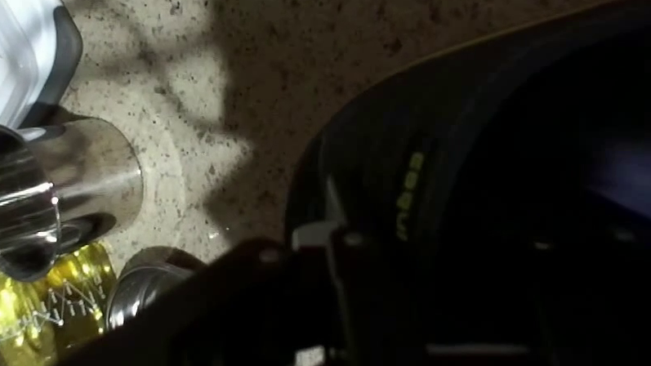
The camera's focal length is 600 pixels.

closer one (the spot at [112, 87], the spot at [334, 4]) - the spot at [334, 4]
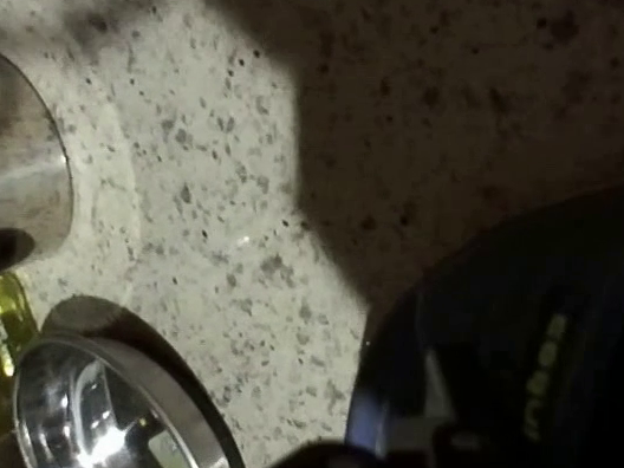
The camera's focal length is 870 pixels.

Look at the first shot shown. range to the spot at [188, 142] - 391 mm
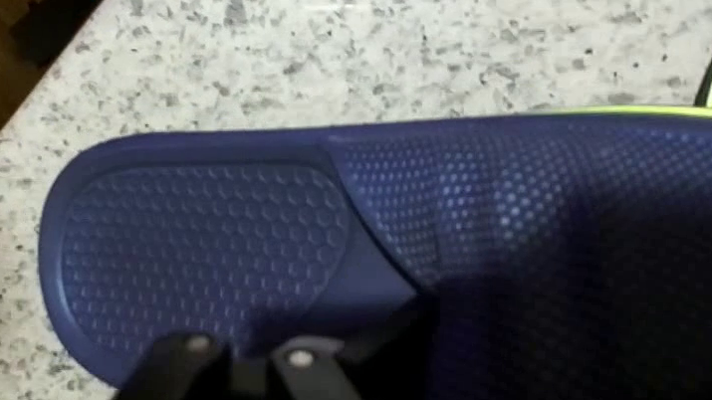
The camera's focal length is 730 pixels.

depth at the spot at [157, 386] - 113 mm
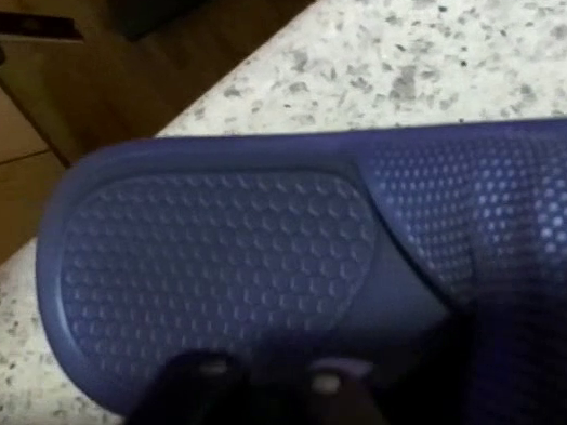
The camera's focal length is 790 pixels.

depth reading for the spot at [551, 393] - 137 mm
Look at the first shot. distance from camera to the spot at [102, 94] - 420 mm
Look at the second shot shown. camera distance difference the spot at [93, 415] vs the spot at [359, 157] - 134 mm
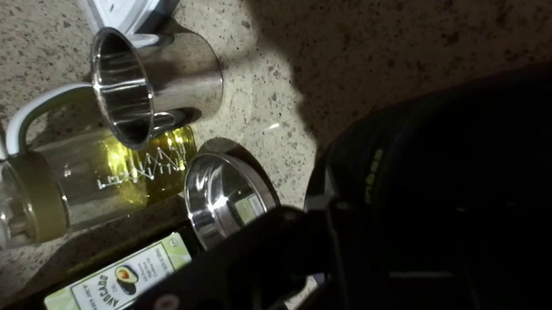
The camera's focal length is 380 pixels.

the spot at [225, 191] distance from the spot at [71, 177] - 145 mm
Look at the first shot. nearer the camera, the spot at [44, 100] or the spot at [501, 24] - the spot at [501, 24]
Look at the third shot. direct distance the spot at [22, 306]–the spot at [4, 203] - 47 mm
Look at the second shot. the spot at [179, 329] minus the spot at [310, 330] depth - 47 mm
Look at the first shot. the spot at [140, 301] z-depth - 430 mm
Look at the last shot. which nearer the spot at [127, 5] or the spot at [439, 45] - the spot at [439, 45]
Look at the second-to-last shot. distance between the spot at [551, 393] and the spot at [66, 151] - 1150 mm
